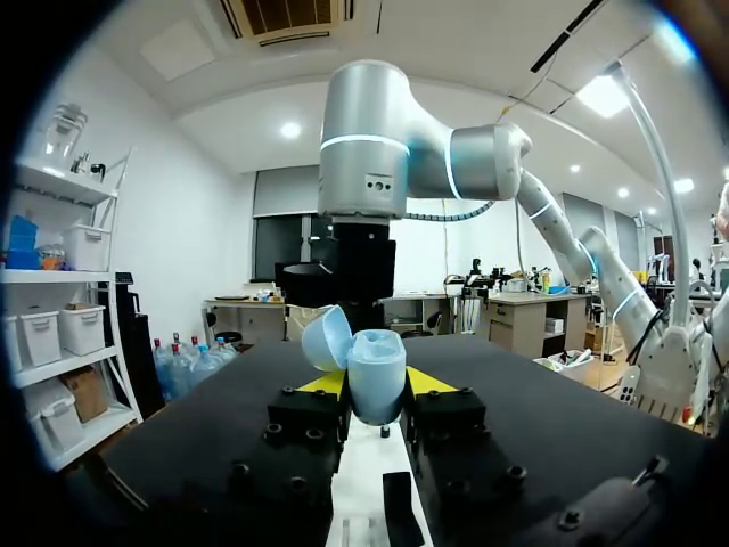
Question: For this image, determine the depth of the board at pixel (362, 480). In metres, please. Just the number.
Answer: 0.16

Question: Compared with the surface at (180, 205), is the earbud case at pixel (376, 382) farther from the camera?
Answer: No

Question: So how far is the board at pixel (362, 480) from the earbud case at pixel (376, 382)? In metres, please. Just the number.
Answer: 0.15

